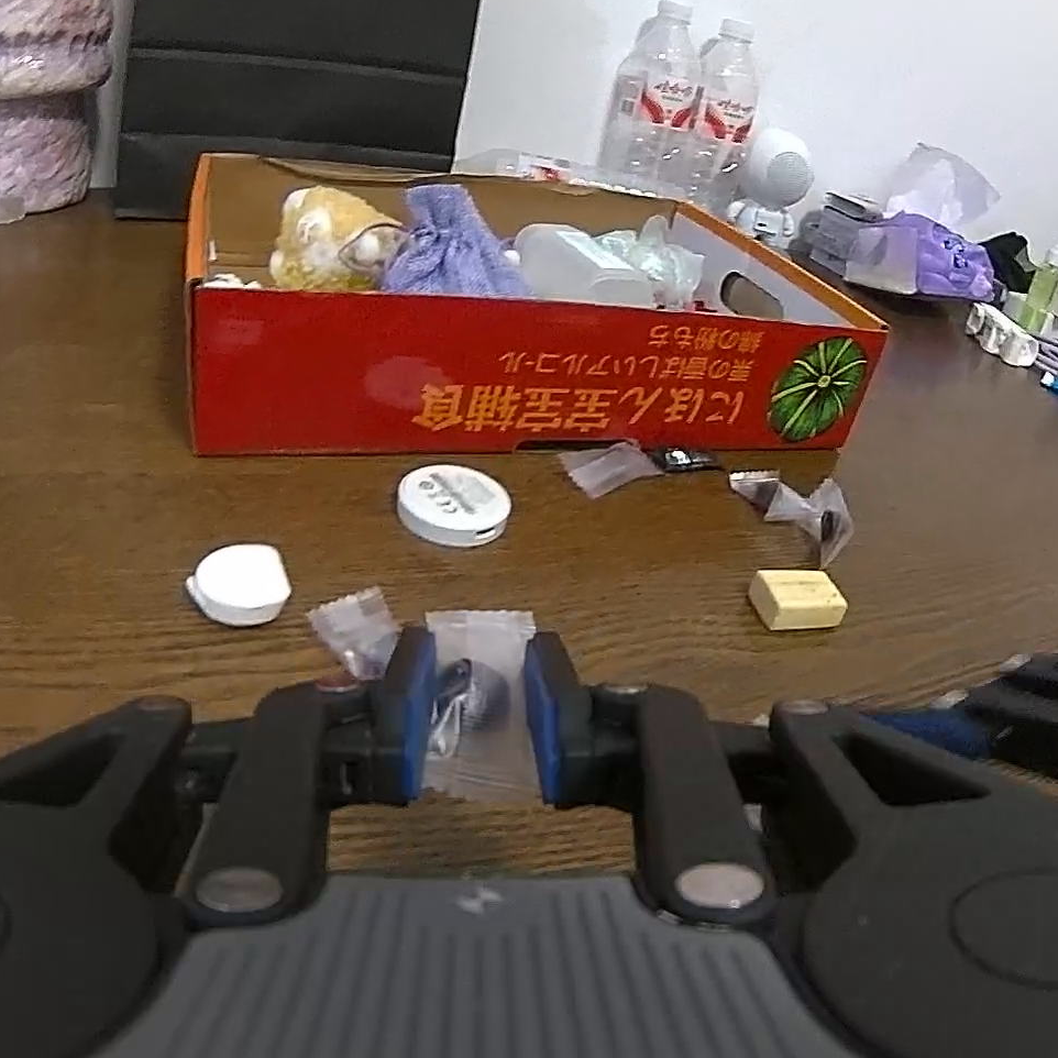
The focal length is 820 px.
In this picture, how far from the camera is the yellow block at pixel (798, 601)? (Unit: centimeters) 27.4 centimeters
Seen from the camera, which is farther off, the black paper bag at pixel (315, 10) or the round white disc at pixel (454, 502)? the black paper bag
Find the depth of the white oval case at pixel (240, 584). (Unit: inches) 9.2 inches
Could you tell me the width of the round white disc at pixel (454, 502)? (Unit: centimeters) 4.2 centimeters
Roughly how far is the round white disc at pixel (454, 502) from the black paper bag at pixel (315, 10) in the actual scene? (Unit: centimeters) 42.3 centimeters
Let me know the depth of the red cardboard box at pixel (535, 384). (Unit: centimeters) 33.3 centimeters
